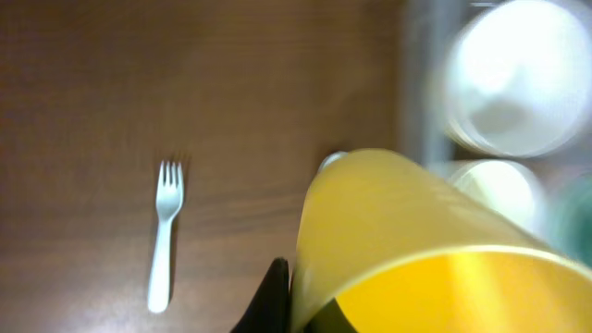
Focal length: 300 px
Give me the range from the camera to the point at (548, 61). Use cm. Number only.
=> 25.6
Say the depth of the point at (67, 253). Use cm. Number only.
=> 30.6
Quick one: depth of the point at (115, 30), in cm? Number only.
=> 27.6
how far away is the point at (67, 253) from the point at (364, 44)
Use cm. Number only.
=> 36.6
Checking: how far is the point at (364, 44) from my camera right now, in cm? Number only.
=> 28.9
How far is the point at (253, 141) from where the picture was taken, in cm? Number only.
=> 29.8
At what distance from the camera does the point at (37, 203) appear, in cm? Number only.
=> 29.6
What's the camera depth reading for the point at (362, 54), in cm? Number only.
=> 29.0
